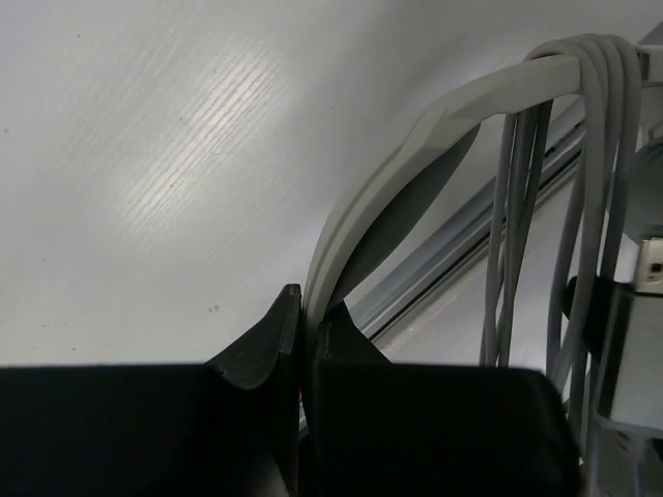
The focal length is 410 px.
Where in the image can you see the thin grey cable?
(596, 155)

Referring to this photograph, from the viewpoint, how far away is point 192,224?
0.292 metres

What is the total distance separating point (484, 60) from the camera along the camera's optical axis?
264mm

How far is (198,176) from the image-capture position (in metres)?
0.278

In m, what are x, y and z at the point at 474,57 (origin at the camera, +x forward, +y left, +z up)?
(0.262, -0.093, 0.127)

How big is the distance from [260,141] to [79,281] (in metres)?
0.173

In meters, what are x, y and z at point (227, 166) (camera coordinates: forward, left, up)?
(0.277, 0.071, 0.059)

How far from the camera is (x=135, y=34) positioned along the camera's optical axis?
24.1 cm

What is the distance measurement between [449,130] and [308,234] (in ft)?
0.674

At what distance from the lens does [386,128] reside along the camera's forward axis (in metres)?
0.276

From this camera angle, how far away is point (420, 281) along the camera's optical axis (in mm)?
329

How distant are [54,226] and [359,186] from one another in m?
0.268

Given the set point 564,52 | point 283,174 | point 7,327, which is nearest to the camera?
point 564,52

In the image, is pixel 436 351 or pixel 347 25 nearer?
pixel 347 25

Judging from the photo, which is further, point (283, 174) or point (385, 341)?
point (385, 341)

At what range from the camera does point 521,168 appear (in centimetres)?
13.9

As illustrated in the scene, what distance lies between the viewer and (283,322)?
10.6 cm

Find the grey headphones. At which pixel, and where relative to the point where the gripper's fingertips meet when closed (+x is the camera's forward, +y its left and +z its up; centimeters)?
(414, 145), offset (-4.6, -2.7, 4.4)

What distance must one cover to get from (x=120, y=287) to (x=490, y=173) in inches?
11.37
